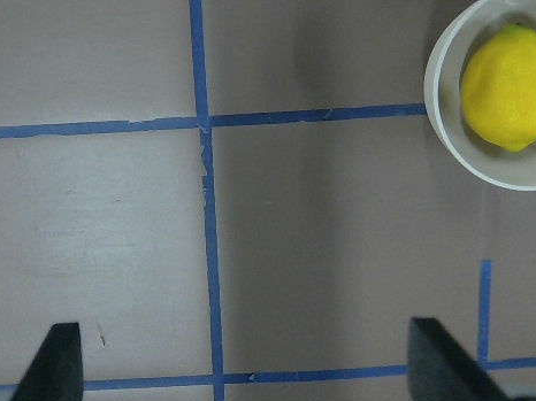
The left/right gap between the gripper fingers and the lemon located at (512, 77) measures 21.3 cm to the right.
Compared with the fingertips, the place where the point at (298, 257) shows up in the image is higher.
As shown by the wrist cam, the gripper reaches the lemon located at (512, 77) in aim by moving up.
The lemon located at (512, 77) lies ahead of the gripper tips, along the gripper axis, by 23.1 cm.
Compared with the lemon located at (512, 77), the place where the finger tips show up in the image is lower.
